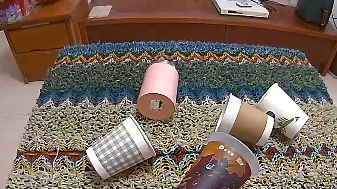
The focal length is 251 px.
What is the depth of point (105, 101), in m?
0.474
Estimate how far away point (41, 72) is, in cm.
143.3
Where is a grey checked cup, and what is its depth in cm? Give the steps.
Position in the image: (120, 147)
Edges: (93, 166), (145, 134)
Size in pixels = √((145 - 93)² + (166 - 134)²) = 61 px
Physical size ≈ 8.5 cm
Distance = focal length × physical size / size in pixels = 251 × 8.5 / 61 = 35.0 cm
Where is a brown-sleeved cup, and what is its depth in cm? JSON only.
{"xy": [246, 120], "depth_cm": 36.8}
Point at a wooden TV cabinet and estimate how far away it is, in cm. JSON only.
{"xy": [202, 21], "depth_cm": 130.2}
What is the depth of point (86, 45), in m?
0.597
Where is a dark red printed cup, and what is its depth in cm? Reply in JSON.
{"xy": [210, 180], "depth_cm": 29.5}
